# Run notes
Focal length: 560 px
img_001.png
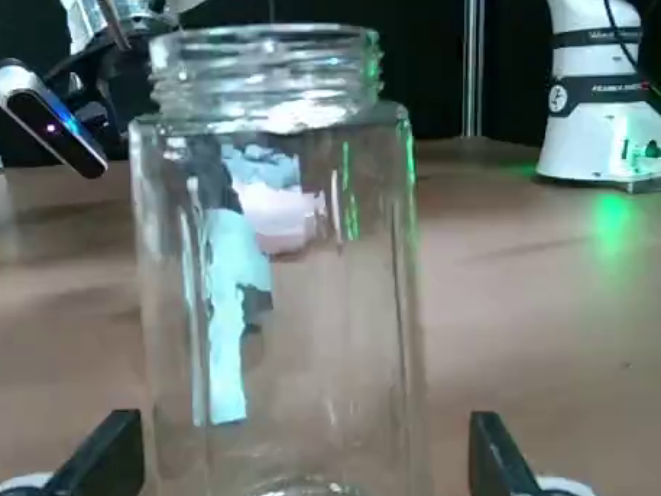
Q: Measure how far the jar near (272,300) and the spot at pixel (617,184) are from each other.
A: Approx. 28.9 inches
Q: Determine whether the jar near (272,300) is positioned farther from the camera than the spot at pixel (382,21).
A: No
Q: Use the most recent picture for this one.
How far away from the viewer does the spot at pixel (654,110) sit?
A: Approx. 29.6 inches
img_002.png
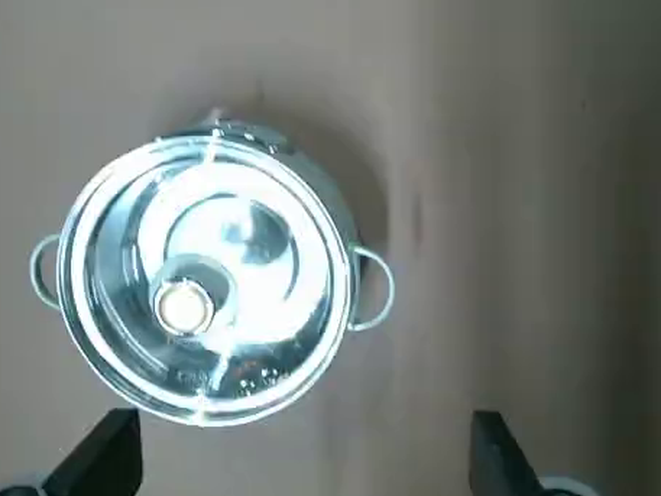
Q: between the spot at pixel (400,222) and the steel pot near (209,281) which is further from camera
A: The spot at pixel (400,222)
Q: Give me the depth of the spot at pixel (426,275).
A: Approx. 22.9 inches
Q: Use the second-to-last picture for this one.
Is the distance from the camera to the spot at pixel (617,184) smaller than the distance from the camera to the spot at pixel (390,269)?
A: No
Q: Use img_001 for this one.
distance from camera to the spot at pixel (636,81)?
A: Approx. 28.5 inches
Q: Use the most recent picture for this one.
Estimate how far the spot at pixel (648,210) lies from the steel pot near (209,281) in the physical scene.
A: Approx. 17.3 inches
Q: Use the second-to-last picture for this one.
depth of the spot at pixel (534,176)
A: Approx. 33.8 inches
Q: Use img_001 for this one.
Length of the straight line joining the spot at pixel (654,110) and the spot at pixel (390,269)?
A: Approx. 30.7 inches
